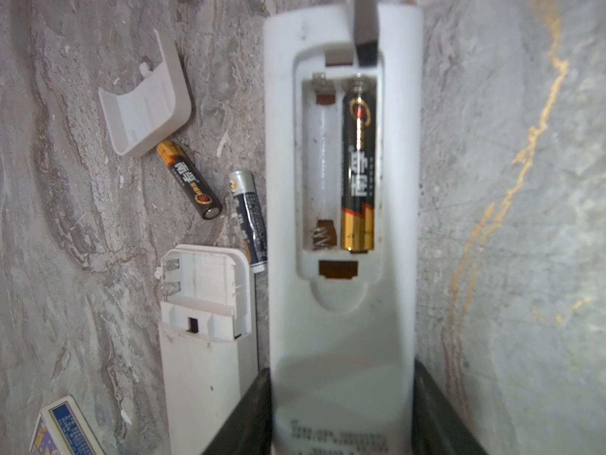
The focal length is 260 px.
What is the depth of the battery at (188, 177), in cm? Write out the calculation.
Physical span ≈ 4.4 cm
Edges: (163, 141), (216, 216)
Span in pixels = √((216 − 163)² + (216 − 141)²) = 92 px
Depth = focal length × physical span / span in pixels = 260 × 4.4 / 92 = 12.4 cm
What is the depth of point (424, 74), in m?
0.085
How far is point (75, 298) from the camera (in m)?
0.197
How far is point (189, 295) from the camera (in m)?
0.130
